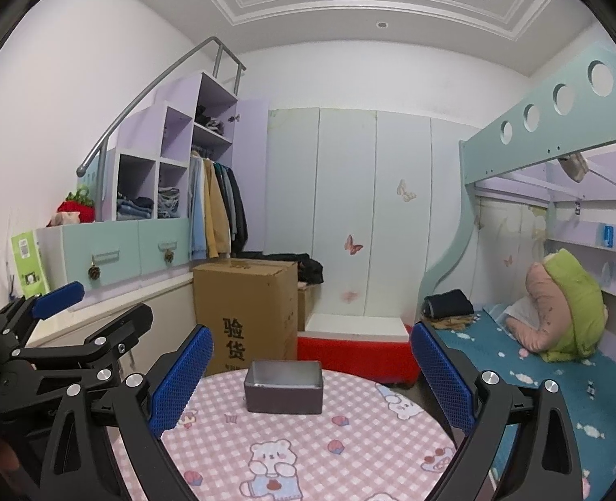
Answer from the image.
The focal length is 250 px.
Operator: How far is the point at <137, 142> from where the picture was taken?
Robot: Approximately 99 cm.
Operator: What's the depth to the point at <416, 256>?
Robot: Approximately 162 cm.
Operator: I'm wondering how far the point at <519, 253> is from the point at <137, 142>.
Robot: Approximately 261 cm.
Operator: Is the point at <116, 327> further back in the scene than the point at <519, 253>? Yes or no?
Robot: No.
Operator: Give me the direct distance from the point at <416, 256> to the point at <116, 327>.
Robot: Approximately 175 cm.
